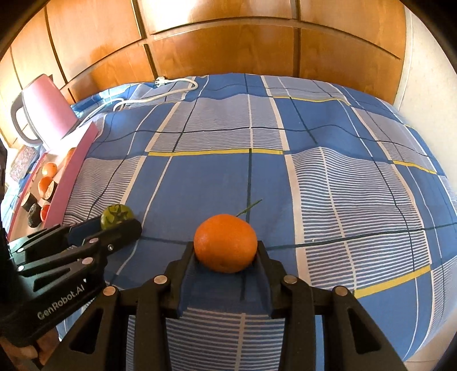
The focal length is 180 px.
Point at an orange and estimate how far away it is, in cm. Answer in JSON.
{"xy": [224, 240], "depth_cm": 9.7}
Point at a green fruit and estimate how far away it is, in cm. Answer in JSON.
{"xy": [114, 214], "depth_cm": 12.6}
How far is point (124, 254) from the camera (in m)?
0.128
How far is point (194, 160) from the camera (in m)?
0.190
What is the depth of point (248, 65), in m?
0.353
